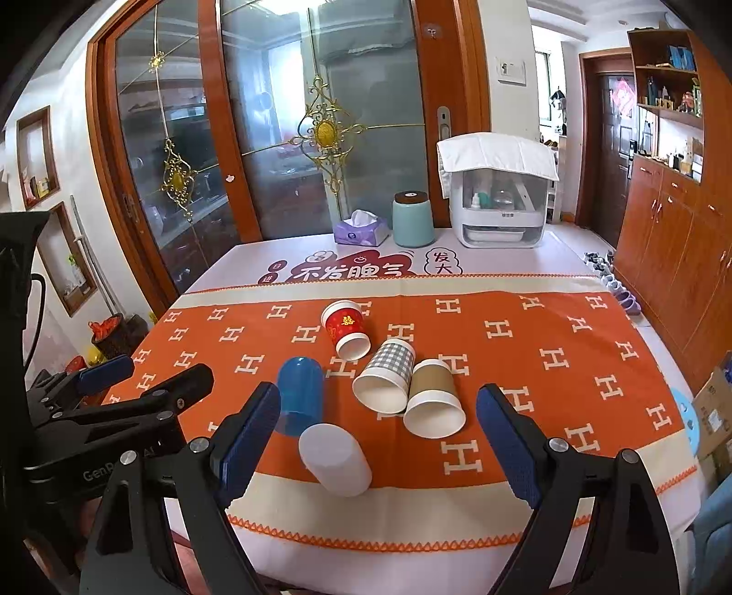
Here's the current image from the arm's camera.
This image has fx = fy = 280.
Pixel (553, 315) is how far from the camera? 48.3 centimeters.
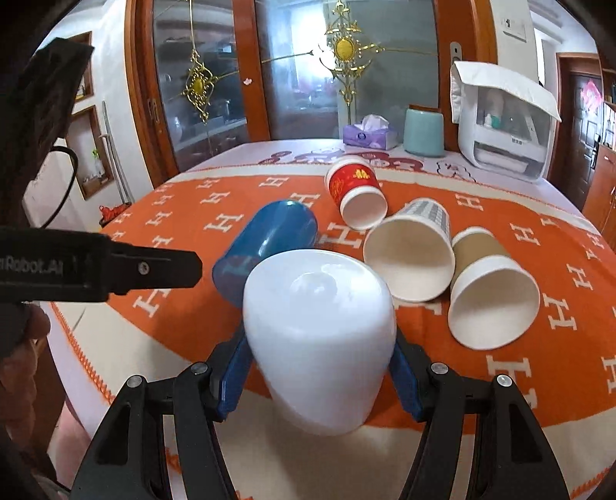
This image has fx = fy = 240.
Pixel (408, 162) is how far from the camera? 49.5 centimeters.
